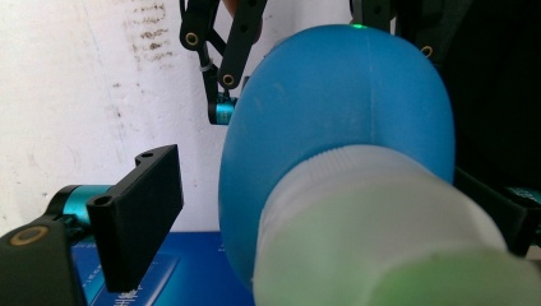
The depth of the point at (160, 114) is 302 mm.
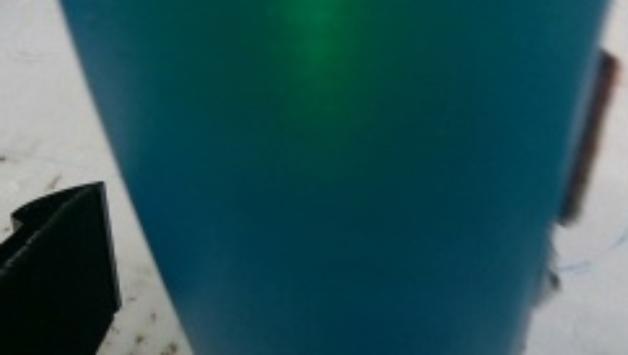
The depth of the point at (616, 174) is 186 mm.
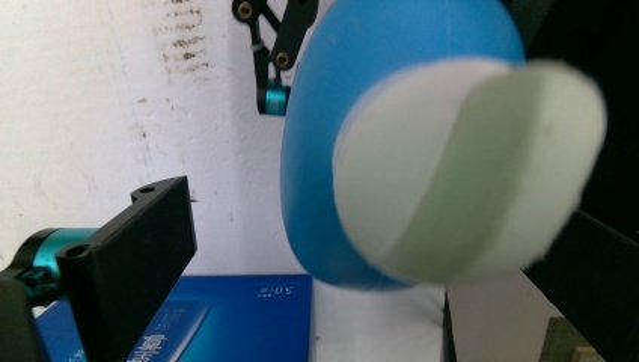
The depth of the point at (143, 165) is 316 mm.
